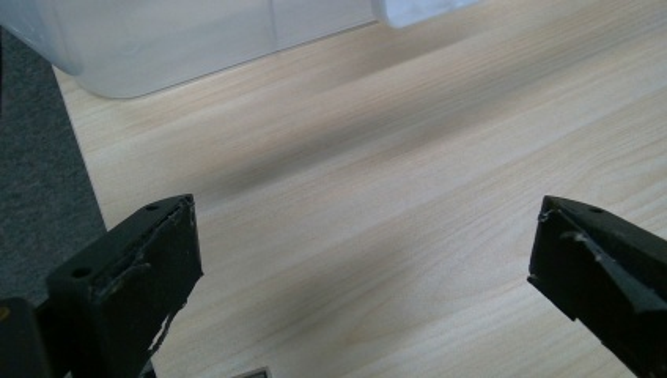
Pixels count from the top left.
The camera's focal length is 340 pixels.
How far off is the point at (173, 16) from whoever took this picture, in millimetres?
167 mm
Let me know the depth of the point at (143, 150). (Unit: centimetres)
15.2 cm
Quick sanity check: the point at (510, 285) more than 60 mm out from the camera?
yes
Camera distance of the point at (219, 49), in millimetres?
166 mm
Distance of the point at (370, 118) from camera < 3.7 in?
no
